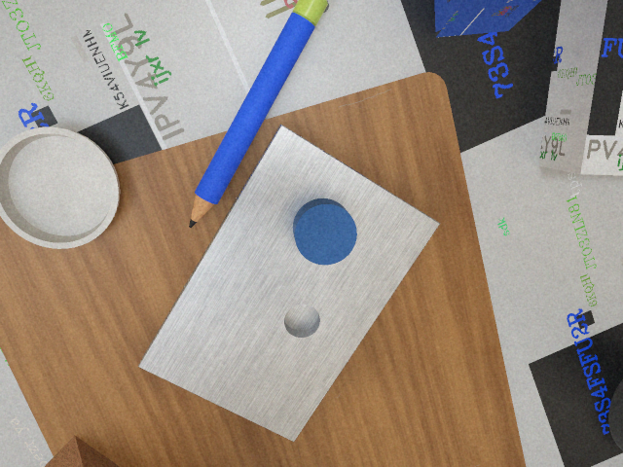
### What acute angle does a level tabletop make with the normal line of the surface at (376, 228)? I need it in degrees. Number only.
90

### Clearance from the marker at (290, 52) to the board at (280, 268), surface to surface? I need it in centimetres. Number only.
0.8

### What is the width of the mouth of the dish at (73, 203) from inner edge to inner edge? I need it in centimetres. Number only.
5.9

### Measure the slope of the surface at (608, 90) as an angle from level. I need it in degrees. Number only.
0

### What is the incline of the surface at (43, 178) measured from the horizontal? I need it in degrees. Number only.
0

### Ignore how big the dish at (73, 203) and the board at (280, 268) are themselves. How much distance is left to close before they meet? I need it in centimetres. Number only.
5.2

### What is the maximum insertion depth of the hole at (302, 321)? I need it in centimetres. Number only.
1.0

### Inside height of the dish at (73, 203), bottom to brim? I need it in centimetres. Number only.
0.9

